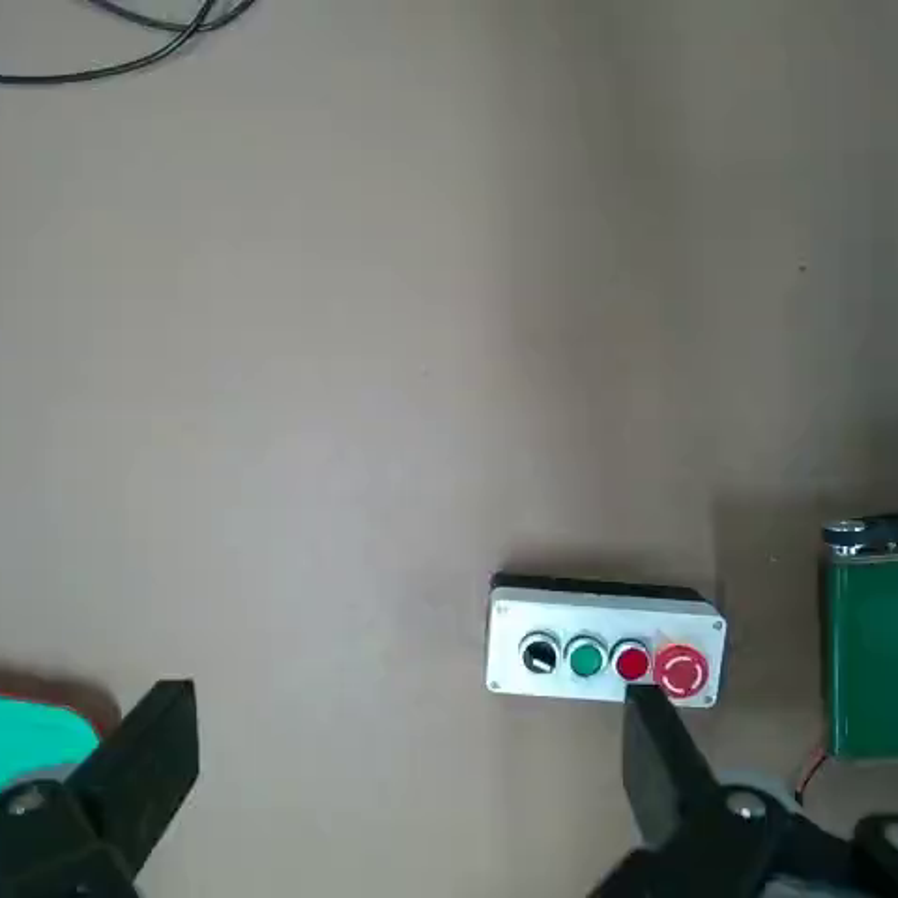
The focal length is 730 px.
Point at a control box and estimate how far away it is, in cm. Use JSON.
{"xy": [601, 620], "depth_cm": 52.6}
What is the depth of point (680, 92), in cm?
53.8
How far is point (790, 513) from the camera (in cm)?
57.9
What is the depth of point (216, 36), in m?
0.539
